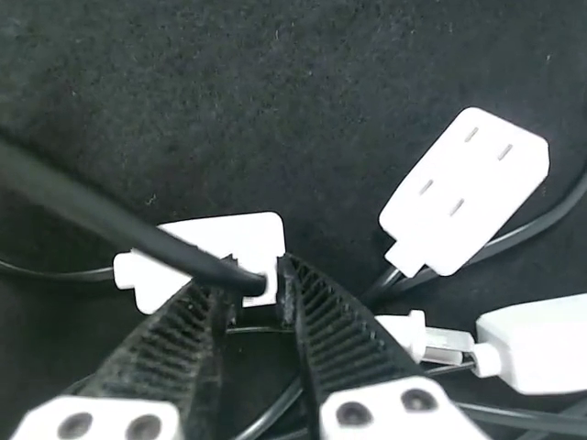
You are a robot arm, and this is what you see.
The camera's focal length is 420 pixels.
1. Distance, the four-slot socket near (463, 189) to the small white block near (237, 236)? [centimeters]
7.0 centimetres
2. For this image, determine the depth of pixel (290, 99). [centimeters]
14.4 centimetres
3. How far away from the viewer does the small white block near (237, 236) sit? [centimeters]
12.7 centimetres
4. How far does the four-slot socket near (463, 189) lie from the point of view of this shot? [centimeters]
12.7 centimetres
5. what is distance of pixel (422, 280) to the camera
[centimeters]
14.5 centimetres
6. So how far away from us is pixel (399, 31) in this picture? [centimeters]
14.4 centimetres
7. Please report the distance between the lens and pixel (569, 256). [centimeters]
14.7 centimetres
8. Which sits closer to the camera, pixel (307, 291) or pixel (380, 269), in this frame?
pixel (307, 291)
